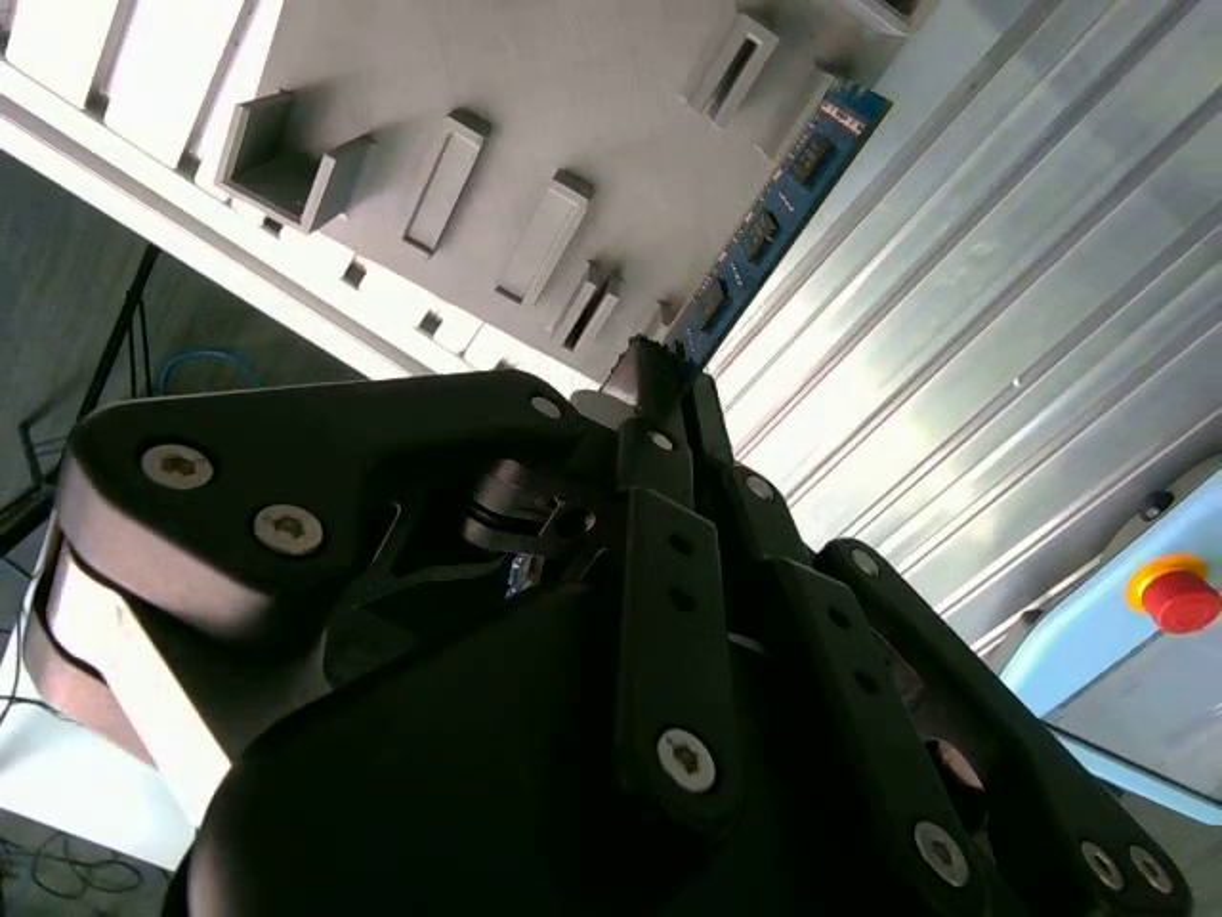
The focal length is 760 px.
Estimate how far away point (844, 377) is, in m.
0.356
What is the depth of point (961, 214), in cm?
31.5
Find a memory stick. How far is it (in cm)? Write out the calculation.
Position in the image: (783, 213)
Edges: (682, 351), (866, 88)
Size in pixels = √((866 - 682)² + (351 - 88)²) = 321 px
Real size ≈ 5.9 cm
Distance from the camera = focal length · real size / size in pixels = 760 · 5.9 / 321 = 14.0 cm
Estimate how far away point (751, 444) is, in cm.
37.7
